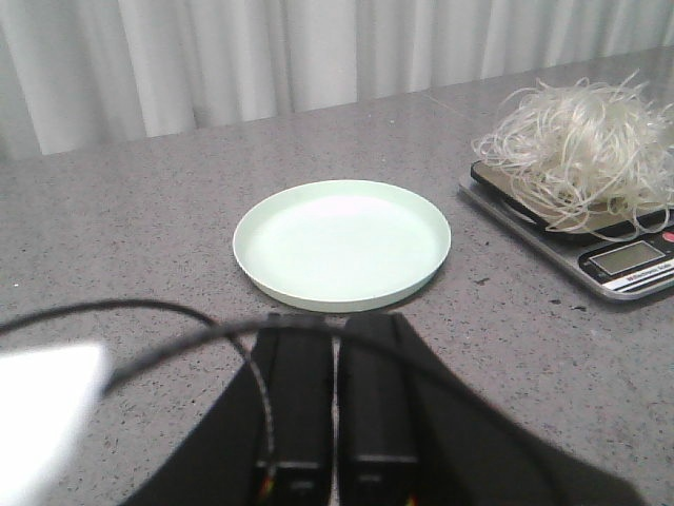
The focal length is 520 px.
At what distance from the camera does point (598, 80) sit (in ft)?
2.653

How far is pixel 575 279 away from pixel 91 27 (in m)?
0.614

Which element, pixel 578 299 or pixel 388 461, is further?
pixel 578 299

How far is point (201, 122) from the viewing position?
0.740 metres

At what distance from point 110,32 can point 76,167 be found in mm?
174

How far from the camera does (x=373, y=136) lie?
0.663 metres

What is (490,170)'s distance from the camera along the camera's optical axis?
0.486m

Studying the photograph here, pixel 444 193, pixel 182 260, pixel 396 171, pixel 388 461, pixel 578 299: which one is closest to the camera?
pixel 388 461

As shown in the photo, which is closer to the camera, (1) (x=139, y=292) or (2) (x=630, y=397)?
(2) (x=630, y=397)

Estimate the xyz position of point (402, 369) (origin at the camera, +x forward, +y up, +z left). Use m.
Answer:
(0.094, -0.025, -0.012)

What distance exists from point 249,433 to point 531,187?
42.6cm

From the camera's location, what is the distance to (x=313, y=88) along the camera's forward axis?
2.501ft

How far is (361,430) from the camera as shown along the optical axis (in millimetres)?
81

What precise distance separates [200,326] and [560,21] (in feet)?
2.598

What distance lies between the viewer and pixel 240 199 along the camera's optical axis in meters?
0.536

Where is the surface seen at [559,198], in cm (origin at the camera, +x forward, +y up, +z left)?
(42.3, 2.5, -18.1)

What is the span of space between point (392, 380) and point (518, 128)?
1.380ft

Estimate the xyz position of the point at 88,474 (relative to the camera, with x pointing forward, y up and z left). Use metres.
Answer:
(0.285, -0.134, 0.136)

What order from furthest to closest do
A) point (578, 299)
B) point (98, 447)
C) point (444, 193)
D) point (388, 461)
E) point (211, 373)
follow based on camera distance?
point (444, 193) > point (578, 299) > point (211, 373) > point (98, 447) > point (388, 461)

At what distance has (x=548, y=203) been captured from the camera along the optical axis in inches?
16.81

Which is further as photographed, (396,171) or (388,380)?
(396,171)

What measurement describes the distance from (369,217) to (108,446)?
281 millimetres

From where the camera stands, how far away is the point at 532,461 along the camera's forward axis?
0.067m
